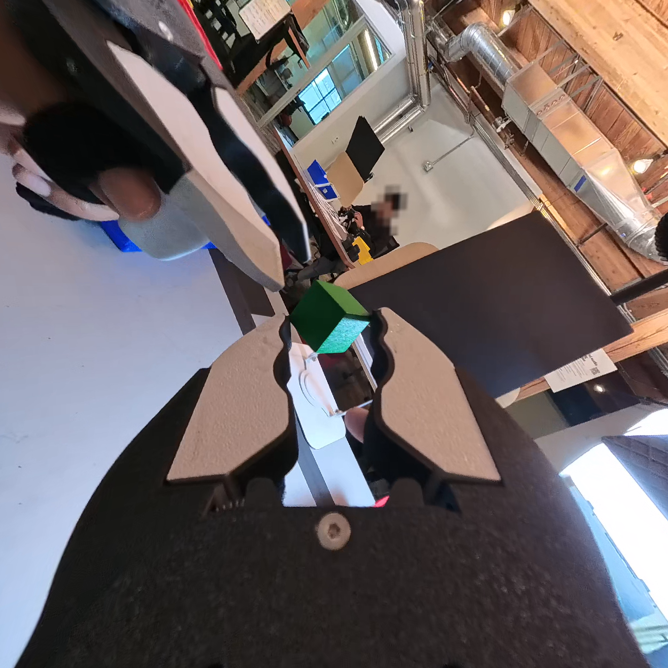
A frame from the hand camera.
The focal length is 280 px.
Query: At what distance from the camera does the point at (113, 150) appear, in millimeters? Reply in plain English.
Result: From the viewpoint of this photo, the point at (113, 150) is 96 millimeters away.
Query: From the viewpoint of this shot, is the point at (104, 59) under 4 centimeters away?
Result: No.
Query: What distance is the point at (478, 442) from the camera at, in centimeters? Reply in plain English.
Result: In this image, the depth of the point at (478, 442) is roughly 6.9 centimeters.
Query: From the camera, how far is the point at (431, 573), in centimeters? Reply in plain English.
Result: From the lens, the point at (431, 573) is about 4.4 centimeters away.
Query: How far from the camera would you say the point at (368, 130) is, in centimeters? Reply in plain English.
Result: The point at (368, 130) appears at a camera distance of 178.6 centimeters.
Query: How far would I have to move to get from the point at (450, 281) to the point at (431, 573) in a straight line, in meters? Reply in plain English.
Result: The distance separating the point at (450, 281) and the point at (431, 573) is roughly 0.547 meters.
